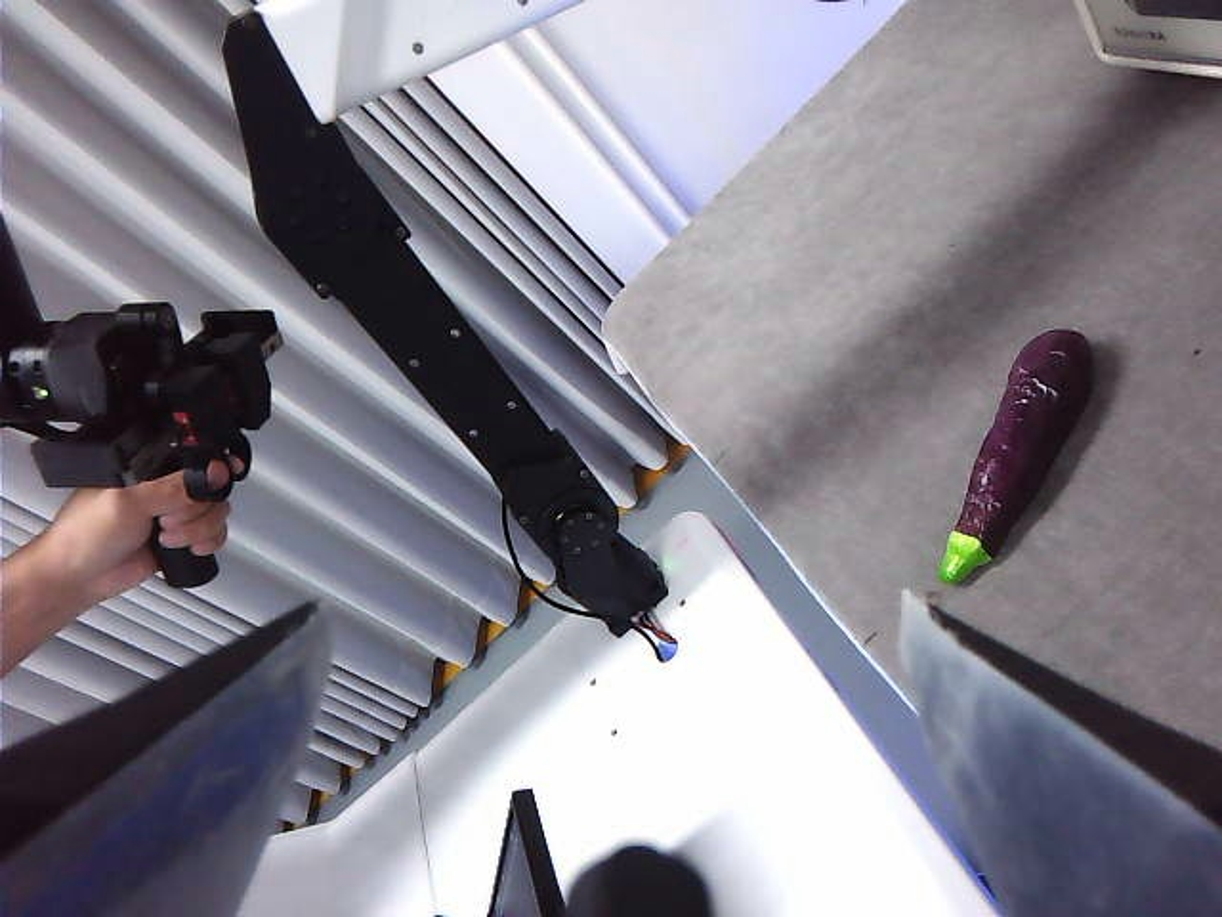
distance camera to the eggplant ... 497 mm
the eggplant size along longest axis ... 151 mm
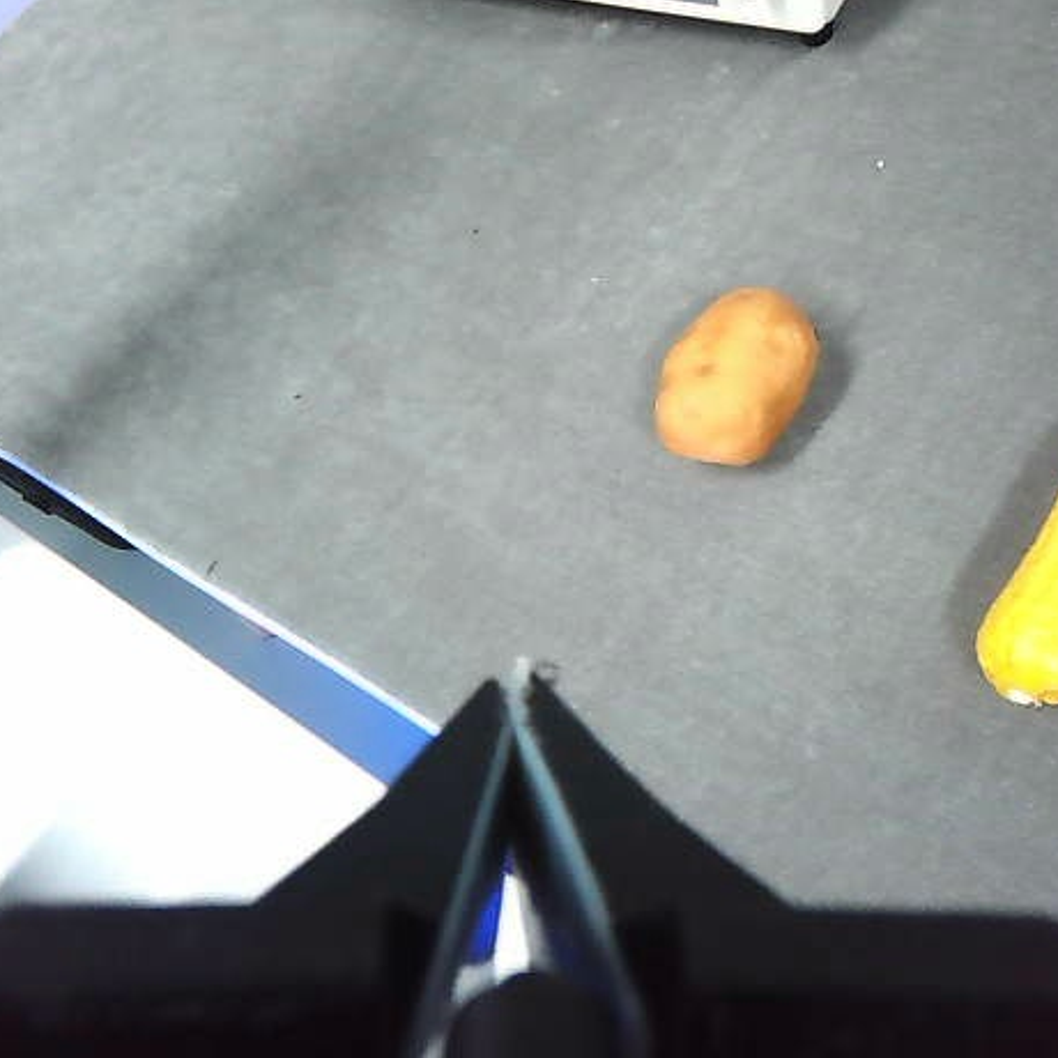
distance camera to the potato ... 445 mm
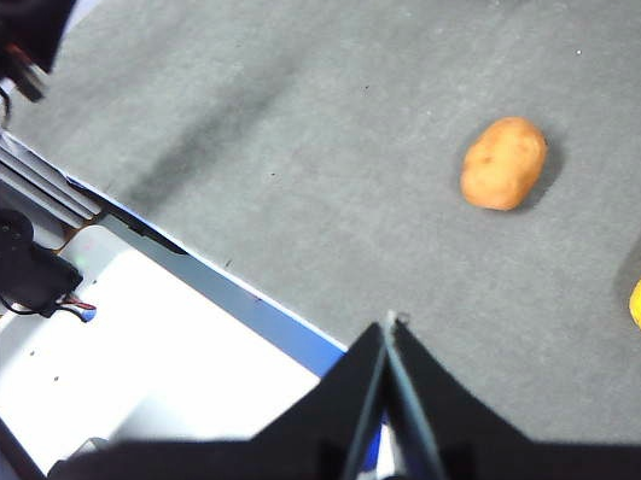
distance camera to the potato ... 444 mm
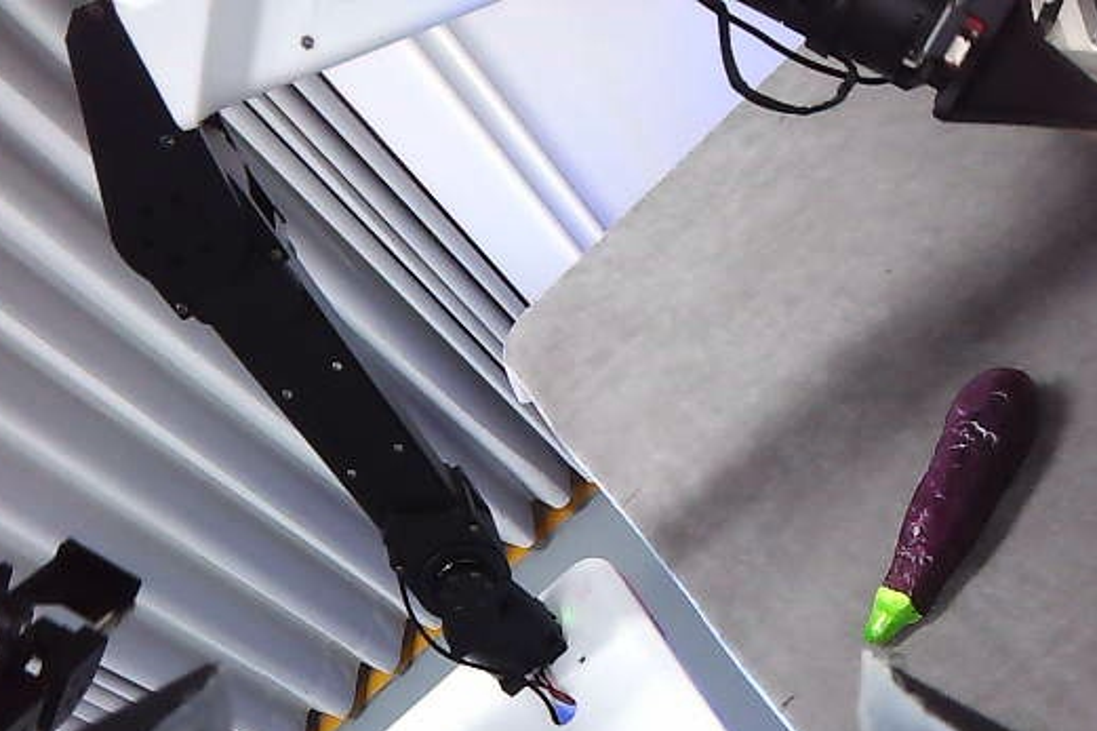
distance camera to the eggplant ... 499 mm
